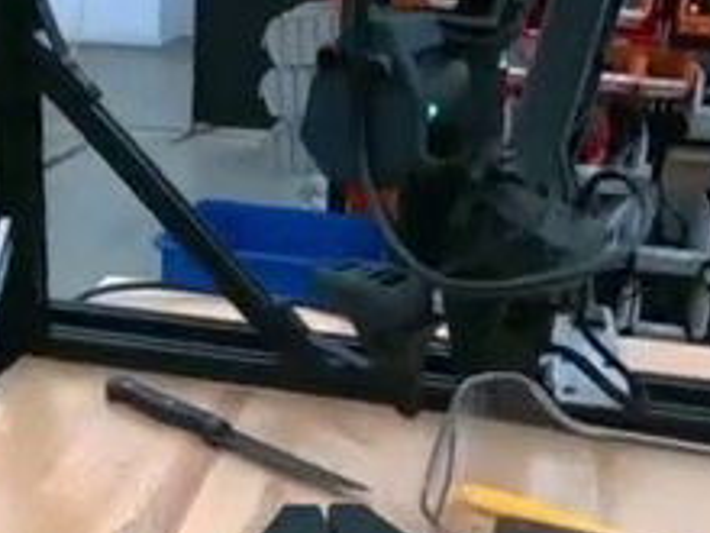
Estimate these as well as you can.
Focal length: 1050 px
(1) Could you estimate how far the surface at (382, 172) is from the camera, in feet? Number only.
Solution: 1.7
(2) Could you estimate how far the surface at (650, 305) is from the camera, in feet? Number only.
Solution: 8.3
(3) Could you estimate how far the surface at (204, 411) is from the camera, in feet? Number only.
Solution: 2.3
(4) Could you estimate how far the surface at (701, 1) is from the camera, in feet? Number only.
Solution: 7.6
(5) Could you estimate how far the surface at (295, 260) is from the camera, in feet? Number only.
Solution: 8.3
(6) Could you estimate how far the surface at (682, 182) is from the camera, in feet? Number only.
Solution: 8.2
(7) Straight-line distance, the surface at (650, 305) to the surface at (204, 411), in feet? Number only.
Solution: 6.6
